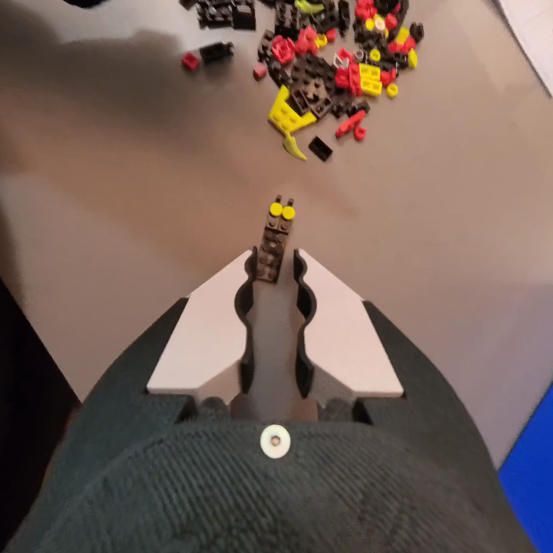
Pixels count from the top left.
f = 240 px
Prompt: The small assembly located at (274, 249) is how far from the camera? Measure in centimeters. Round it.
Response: approximately 16 cm

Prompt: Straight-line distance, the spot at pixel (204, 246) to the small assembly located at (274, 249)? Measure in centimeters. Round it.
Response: approximately 4 cm

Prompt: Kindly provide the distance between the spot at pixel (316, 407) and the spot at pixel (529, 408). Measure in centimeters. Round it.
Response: approximately 17 cm

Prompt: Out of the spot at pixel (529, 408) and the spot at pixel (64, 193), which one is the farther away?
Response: the spot at pixel (529, 408)

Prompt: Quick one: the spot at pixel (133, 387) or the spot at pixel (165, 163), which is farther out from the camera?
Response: the spot at pixel (165, 163)

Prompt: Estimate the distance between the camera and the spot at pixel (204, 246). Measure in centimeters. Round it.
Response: approximately 15 cm

